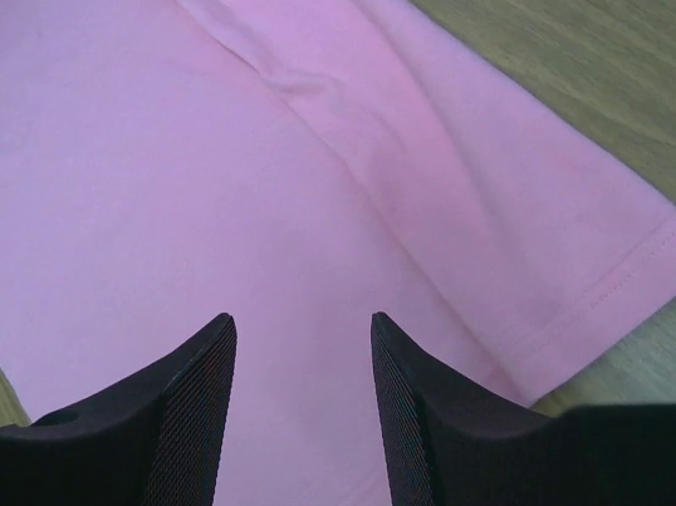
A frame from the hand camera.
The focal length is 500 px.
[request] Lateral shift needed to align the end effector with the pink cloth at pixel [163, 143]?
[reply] 88 mm left.
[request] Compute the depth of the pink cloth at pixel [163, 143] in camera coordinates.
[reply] 301 mm.
